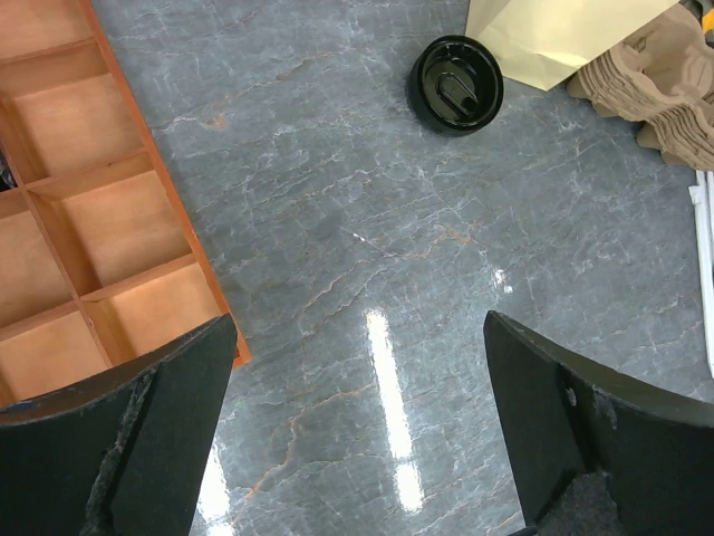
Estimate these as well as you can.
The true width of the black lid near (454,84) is 8.8 centimetres.
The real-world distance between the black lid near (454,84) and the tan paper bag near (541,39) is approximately 8.4 centimetres.
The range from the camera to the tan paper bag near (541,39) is 39.4 centimetres.
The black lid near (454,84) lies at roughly 42.1 centimetres from the camera.
